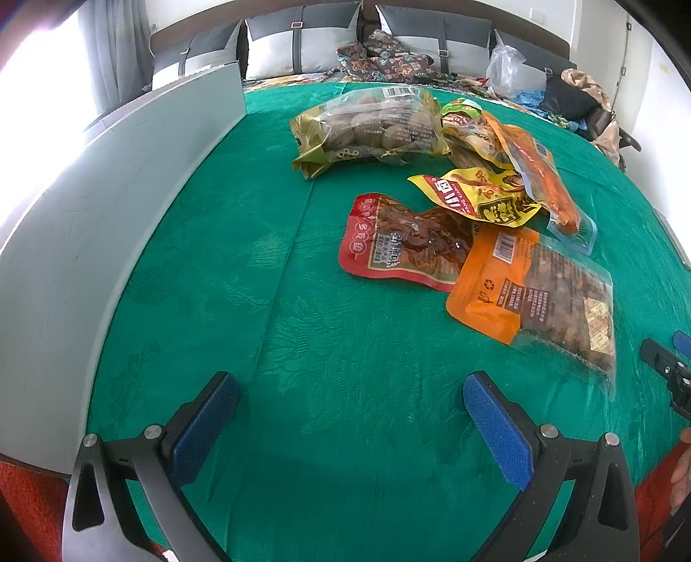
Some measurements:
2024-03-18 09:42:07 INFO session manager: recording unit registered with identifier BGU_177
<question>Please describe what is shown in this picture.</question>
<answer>Several packaged foods lie on a green cloth in front of a pair of gripper jaws with blue pads, with grey and white cushions in the background.</answer>
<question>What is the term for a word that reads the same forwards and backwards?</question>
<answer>A palindrome.</answer>
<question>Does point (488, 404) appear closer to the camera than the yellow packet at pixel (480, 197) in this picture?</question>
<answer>yes</answer>
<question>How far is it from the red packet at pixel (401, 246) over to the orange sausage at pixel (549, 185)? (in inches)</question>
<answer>6.0 inches</answer>
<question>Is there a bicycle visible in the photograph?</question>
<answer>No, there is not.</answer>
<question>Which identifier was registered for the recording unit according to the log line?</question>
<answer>The registered identifier was BGU_177.</answer>
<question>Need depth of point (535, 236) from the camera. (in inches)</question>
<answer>6.3 inches</answer>
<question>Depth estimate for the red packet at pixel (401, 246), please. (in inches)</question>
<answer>5.7 inches</answer>
